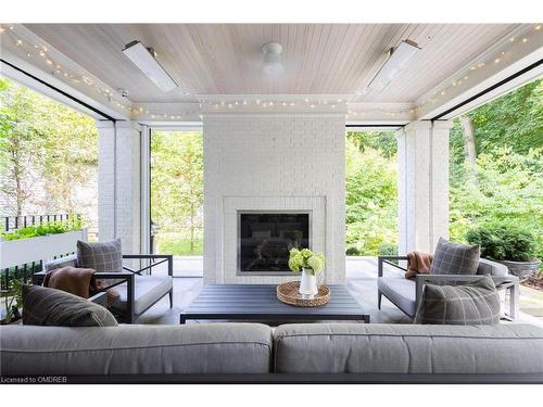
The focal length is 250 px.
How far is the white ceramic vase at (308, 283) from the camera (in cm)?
220.9
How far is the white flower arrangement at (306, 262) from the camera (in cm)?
224.8
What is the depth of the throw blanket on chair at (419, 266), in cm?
277.0
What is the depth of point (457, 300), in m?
1.08
